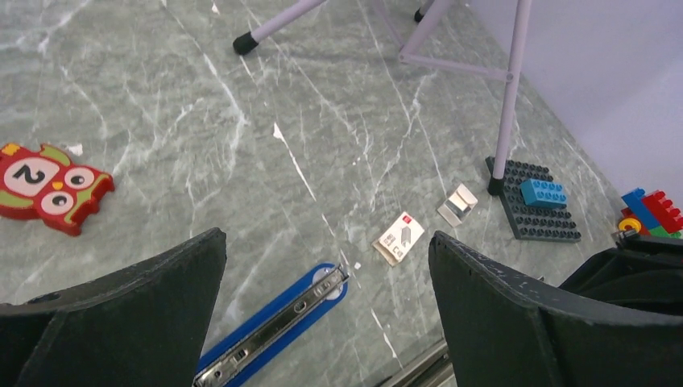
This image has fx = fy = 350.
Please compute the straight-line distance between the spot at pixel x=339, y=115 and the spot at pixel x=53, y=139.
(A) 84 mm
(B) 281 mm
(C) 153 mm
(B)

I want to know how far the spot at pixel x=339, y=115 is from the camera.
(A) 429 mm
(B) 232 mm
(A)

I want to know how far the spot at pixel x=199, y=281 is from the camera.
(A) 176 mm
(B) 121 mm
(B)

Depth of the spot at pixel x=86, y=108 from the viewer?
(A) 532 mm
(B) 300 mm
(B)

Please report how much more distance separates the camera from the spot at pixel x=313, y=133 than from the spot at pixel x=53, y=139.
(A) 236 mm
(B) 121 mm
(B)

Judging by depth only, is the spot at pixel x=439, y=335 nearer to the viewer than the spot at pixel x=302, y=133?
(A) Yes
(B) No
(A)

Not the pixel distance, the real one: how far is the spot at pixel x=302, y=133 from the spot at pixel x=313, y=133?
14 mm.

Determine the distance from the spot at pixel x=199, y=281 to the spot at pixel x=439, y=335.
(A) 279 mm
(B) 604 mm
(A)

